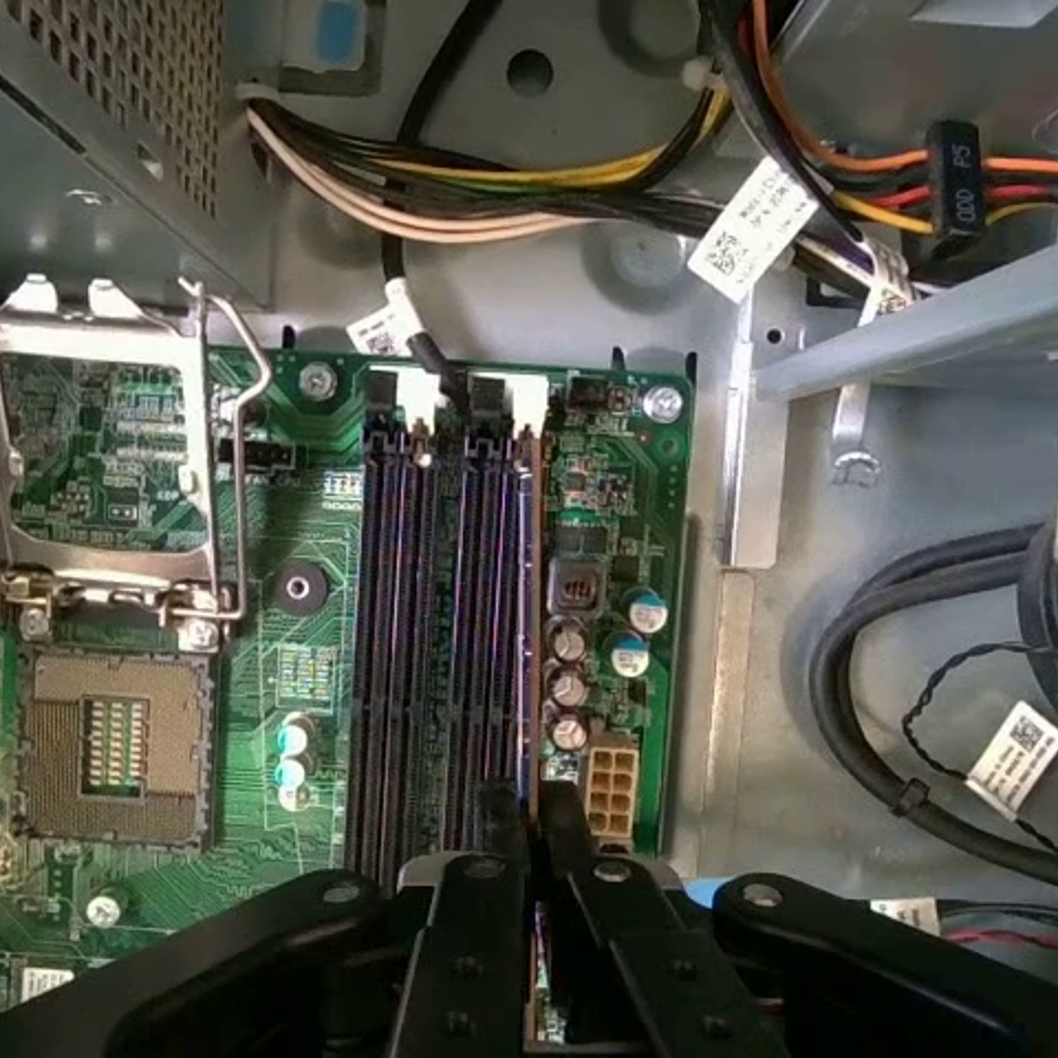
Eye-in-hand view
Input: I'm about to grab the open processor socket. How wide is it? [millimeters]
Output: 40 mm wide.
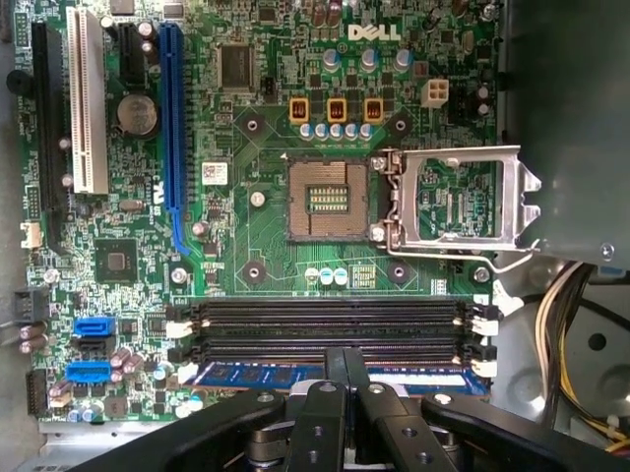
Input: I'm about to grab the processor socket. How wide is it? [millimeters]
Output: 40 mm wide.
